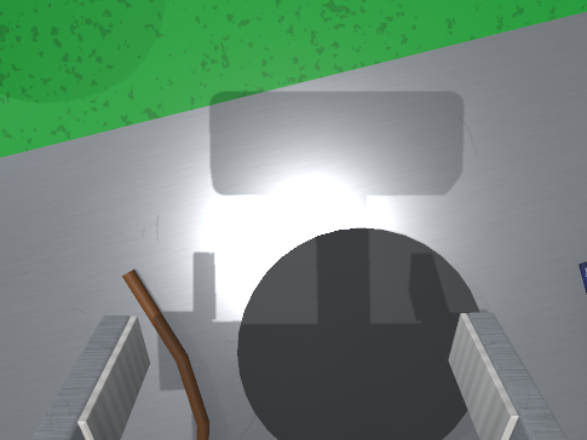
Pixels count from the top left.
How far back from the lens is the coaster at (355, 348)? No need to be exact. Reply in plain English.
162mm.

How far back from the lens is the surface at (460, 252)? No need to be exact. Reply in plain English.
164mm.

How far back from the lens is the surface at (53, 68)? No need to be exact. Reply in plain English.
167mm.

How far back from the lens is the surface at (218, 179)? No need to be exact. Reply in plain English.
166mm.

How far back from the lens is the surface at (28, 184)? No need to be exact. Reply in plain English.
168mm.

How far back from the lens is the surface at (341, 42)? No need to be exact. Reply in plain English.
164mm.

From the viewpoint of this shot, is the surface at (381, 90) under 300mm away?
Yes

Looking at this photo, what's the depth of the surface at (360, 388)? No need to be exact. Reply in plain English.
Its depth is about 162mm.

